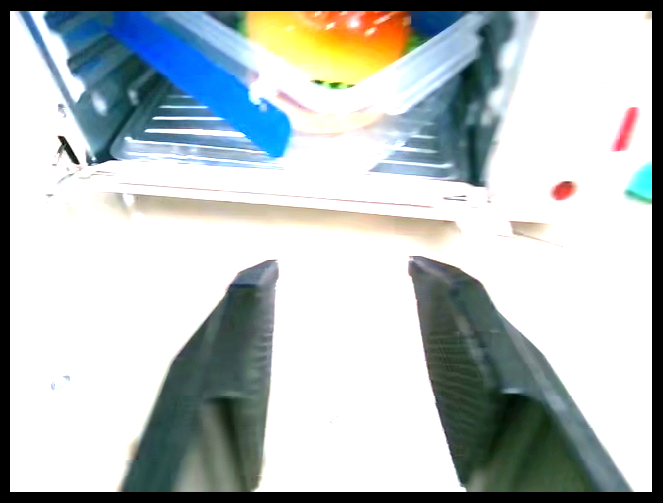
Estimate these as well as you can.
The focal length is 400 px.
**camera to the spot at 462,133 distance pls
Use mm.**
248 mm

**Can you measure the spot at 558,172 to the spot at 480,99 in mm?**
61 mm

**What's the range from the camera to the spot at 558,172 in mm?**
196 mm

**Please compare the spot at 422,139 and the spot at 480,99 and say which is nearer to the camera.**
the spot at 480,99

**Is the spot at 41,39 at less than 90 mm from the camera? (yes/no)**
no

